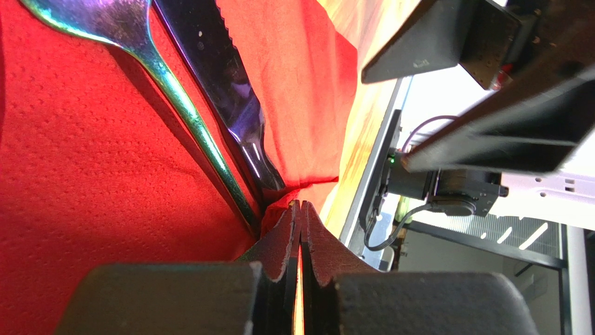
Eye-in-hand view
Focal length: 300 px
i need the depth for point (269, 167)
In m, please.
0.13

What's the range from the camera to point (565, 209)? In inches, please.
13

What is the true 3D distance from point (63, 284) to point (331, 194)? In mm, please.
200

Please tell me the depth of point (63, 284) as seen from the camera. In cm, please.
6

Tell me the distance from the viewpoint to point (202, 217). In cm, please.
10

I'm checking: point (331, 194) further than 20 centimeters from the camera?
Yes.

